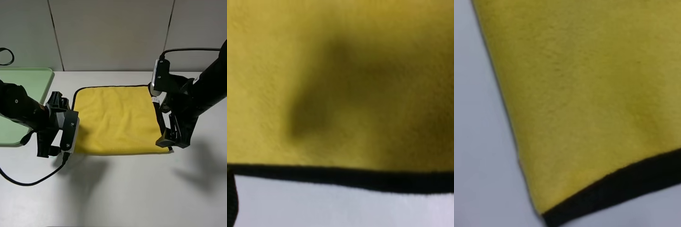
> Need the left-right offset of the towel seen at (624,49) wrt the fingertips.
right by 1.2 inches
> Along the line the hand is pointing, how far ahead of the fingertips does the towel seen at (624,49) lie?
3.6 inches
